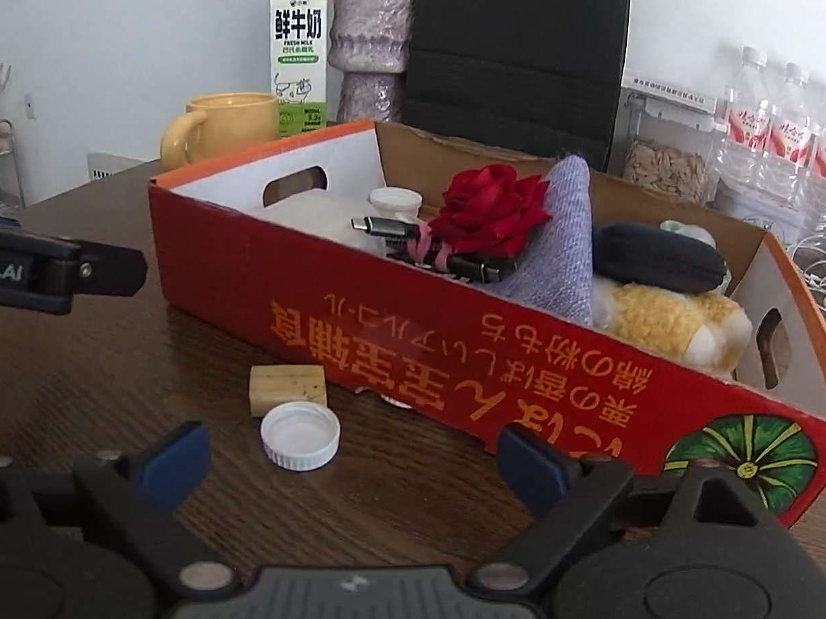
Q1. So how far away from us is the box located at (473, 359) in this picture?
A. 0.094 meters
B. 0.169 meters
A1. B.

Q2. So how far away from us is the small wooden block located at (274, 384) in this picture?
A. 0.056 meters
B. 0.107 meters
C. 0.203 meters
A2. C.

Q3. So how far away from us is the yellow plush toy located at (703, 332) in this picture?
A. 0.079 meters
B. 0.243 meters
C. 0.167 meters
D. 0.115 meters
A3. C.

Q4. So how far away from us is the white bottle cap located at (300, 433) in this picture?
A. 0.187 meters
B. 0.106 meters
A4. A.

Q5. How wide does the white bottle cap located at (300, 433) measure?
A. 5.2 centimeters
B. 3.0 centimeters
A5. B.

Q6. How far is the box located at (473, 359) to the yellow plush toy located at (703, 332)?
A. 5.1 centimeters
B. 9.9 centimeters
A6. B.

